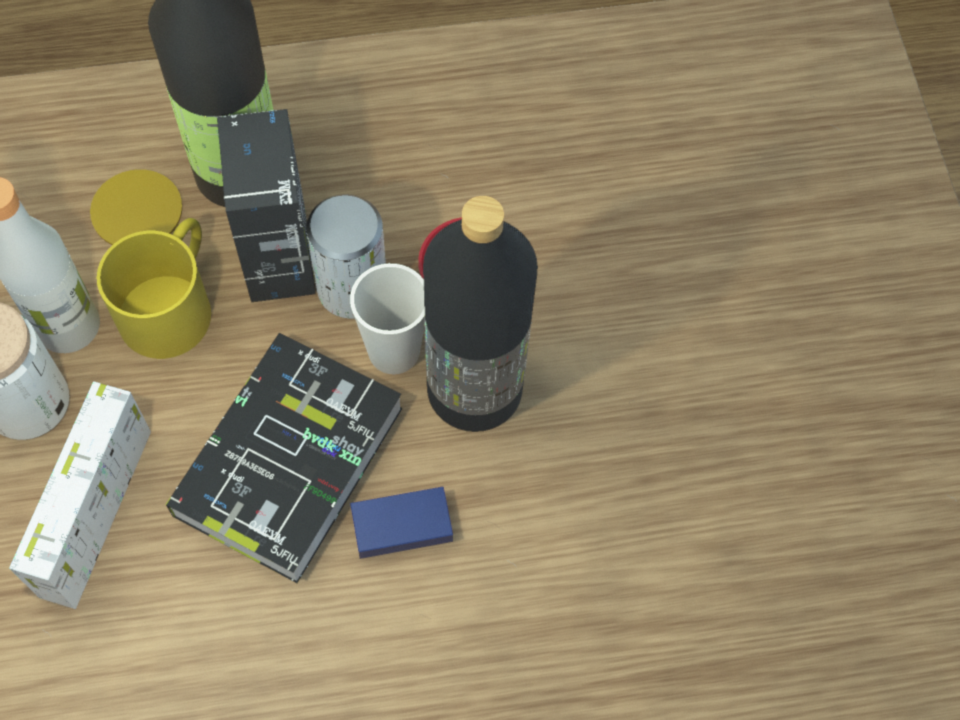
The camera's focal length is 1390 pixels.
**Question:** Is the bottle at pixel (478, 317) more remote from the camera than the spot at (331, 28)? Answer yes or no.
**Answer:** no

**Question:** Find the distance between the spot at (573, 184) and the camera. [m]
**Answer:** 1.37m

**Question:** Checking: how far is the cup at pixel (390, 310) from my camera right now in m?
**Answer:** 1.27m

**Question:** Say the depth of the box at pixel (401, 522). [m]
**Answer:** 1.20m

